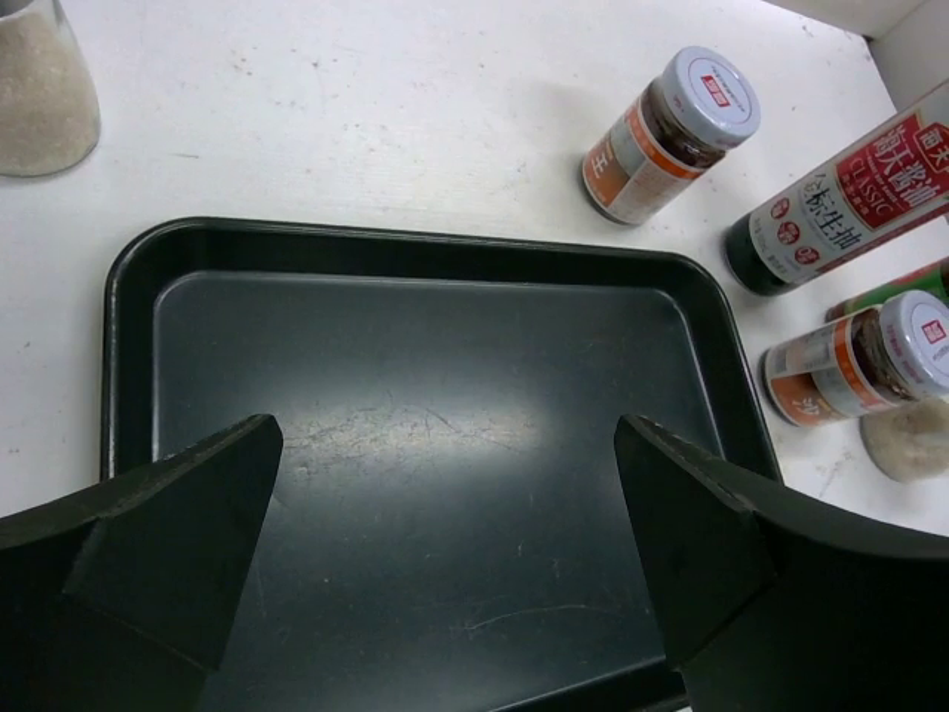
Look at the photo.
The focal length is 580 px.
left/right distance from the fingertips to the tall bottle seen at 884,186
Right by 24.4 centimetres.
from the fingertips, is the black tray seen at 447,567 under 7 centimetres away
No.
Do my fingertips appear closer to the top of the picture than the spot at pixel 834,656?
Yes.
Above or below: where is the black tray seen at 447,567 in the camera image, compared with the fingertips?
Below.
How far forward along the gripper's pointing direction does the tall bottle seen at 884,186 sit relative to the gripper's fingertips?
20.2 centimetres.
